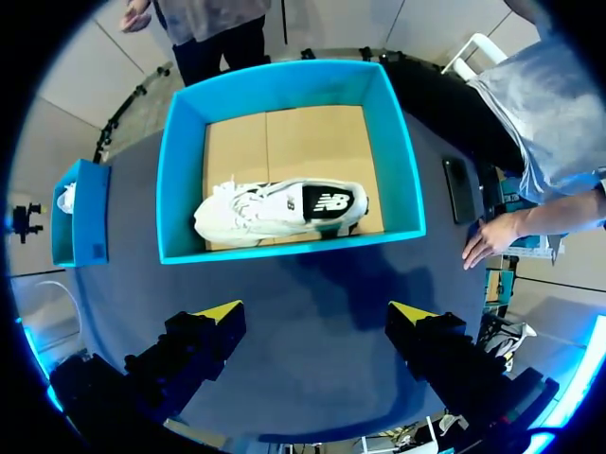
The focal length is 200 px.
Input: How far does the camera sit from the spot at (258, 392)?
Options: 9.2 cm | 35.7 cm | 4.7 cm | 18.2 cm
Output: 35.7 cm
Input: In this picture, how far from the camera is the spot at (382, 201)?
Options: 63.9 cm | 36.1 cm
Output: 36.1 cm
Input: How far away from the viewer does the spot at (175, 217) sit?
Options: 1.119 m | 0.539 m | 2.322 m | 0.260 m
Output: 0.260 m
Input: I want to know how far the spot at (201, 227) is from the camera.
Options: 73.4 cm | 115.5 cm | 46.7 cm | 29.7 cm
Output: 29.7 cm
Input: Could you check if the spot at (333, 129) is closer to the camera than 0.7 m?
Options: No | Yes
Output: Yes
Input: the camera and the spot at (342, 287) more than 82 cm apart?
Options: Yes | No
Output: No
